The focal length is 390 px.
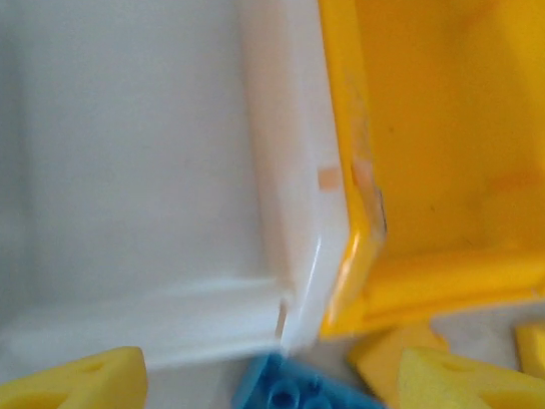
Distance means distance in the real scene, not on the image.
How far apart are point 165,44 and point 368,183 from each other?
128 millimetres

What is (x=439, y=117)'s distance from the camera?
21.2 centimetres

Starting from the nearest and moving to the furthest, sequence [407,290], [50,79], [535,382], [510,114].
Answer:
1. [535,382]
2. [407,290]
3. [50,79]
4. [510,114]

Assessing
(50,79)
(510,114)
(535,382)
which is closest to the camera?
(535,382)

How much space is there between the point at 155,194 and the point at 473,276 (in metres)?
0.141

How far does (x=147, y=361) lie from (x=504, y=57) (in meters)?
0.228

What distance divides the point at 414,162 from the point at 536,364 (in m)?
0.117

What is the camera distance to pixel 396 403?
17.1 cm

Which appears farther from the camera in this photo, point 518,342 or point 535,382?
point 518,342

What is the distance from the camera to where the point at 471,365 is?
0.252ft

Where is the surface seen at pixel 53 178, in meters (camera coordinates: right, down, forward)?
(-0.097, -0.011, 0.172)

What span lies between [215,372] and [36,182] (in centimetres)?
11.6

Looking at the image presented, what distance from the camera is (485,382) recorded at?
7.0cm

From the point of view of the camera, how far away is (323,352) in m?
0.185

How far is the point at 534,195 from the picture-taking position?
18.5cm

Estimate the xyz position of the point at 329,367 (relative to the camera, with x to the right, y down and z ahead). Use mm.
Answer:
(27, 78, 185)

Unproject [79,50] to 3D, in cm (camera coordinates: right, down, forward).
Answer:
(-8.9, -7.1, 18.2)

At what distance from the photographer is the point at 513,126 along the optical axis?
0.197 m

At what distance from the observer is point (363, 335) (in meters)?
0.187

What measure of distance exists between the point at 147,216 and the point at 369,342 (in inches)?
4.60

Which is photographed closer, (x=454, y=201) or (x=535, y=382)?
(x=535, y=382)

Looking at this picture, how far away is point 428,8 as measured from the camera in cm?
21.7

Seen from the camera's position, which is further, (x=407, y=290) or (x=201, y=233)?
(x=201, y=233)
